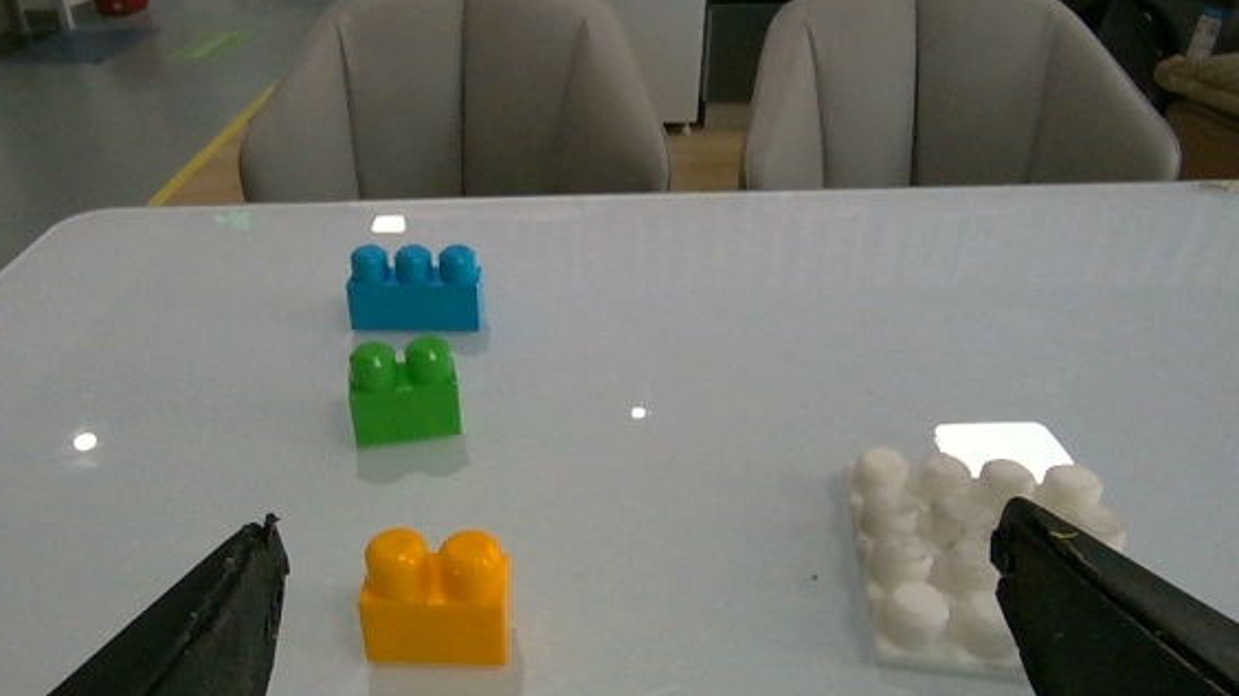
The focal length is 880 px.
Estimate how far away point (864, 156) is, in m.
1.027
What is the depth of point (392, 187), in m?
1.064
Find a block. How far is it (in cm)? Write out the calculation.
Pixel: (431, 607)
Edges: (361, 596), (508, 596)
Size in the image = 508 − 361 = 147 px
True size ≈ 6.2 cm
Distance from the camera = focal length × true size / size in the image = 880 × 6.2 / 147 = 37.1 cm
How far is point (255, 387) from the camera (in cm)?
59.3
